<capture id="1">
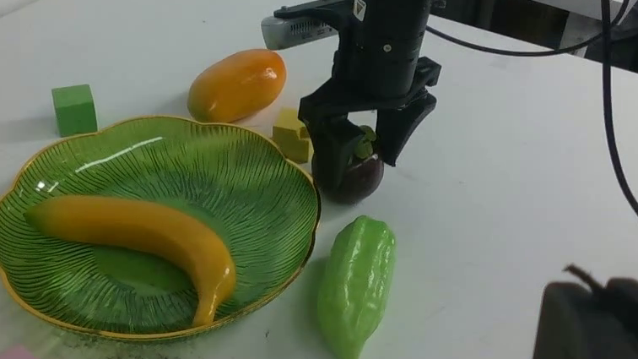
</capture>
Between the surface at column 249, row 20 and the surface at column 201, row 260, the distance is 38.9 cm.
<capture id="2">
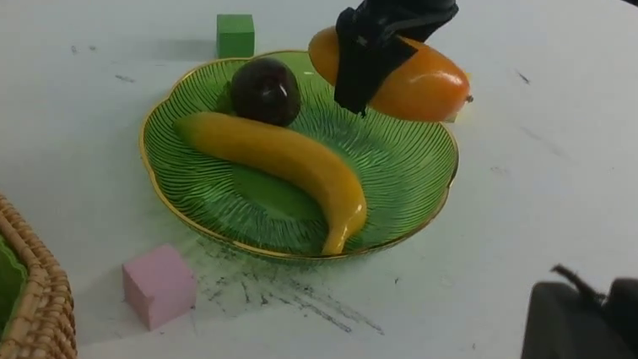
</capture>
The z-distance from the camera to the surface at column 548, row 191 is 60.1 cm.
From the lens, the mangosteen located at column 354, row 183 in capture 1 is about 57.3 cm away.
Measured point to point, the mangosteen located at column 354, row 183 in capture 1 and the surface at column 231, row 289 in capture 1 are 13.0 cm apart.
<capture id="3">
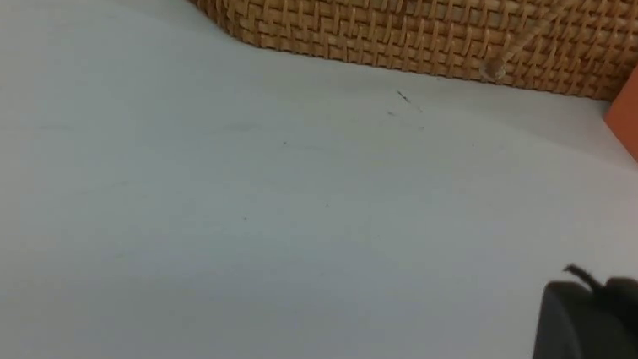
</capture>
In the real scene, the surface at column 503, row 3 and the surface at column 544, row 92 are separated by 6.3 cm, point to point.
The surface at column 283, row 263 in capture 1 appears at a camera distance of 53.3 cm.
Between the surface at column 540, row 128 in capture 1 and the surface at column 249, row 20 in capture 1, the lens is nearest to the surface at column 540, row 128 in capture 1.
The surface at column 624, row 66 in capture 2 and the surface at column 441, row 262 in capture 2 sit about 34.3 cm from each other.
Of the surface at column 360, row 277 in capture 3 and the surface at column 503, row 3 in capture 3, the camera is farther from the surface at column 503, row 3 in capture 3.
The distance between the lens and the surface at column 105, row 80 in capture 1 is 71.1 cm.
